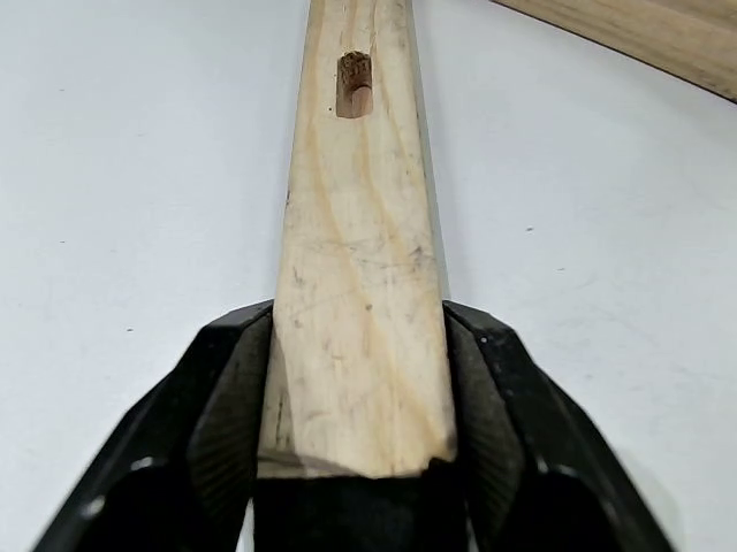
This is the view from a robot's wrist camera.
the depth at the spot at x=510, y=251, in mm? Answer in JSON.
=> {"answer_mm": 112}
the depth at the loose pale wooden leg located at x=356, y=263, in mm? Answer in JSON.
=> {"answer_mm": 90}
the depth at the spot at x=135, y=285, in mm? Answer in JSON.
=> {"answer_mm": 115}
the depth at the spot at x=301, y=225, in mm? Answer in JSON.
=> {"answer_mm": 97}
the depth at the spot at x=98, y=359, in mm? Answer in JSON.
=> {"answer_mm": 106}
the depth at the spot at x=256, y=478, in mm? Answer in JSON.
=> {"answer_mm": 71}
